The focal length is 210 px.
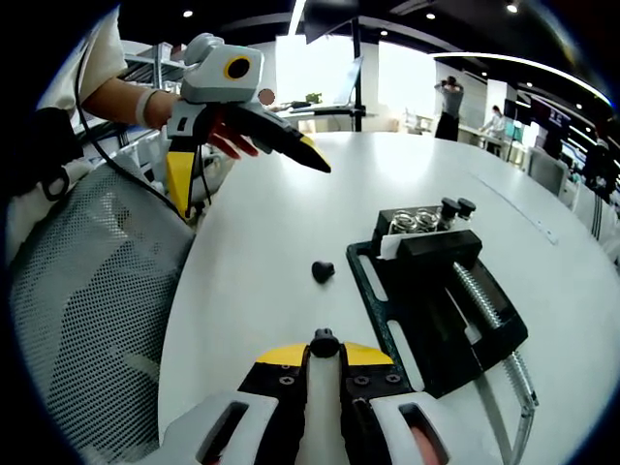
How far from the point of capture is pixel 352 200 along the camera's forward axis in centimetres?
28.0

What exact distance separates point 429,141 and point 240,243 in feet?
2.585

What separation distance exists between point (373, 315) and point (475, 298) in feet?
0.252

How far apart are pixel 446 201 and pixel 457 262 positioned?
51mm

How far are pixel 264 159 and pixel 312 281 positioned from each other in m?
0.395

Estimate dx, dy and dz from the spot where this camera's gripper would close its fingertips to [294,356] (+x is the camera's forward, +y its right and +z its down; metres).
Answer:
(-0.031, -0.017, -0.005)

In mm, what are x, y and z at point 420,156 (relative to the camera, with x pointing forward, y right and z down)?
(467, 275, -240)

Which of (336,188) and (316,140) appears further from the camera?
(316,140)

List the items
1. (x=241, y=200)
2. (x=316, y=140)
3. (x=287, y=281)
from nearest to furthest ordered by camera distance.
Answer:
(x=287, y=281) < (x=241, y=200) < (x=316, y=140)

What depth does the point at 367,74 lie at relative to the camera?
315.2 cm

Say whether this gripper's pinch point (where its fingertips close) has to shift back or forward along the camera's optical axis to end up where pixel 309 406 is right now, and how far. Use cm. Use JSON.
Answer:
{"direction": "back", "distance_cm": 2.8}

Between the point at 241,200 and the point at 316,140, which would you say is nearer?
the point at 241,200

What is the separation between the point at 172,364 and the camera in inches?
4.35

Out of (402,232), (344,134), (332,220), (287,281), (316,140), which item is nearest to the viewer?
(402,232)

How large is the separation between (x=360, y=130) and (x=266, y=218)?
3.045 feet

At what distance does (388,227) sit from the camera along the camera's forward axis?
0.164 m

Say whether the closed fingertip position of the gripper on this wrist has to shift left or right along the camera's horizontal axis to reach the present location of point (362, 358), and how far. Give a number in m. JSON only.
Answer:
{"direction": "right", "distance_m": 0.018}

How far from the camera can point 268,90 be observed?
272.3 centimetres

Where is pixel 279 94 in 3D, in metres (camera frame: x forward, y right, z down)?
(3.354, -0.811, -3.127)

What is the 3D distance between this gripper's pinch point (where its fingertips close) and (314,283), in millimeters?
57

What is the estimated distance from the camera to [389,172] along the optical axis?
0.361m

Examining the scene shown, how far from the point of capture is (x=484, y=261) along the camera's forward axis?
177mm

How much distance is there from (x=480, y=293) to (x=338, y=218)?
177 mm

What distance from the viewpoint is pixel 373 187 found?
31.2 centimetres

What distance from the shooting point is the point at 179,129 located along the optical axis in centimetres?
11.7

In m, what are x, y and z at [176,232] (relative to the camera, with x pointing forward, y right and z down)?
(0.217, -0.181, -0.017)

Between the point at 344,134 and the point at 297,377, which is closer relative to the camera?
the point at 297,377
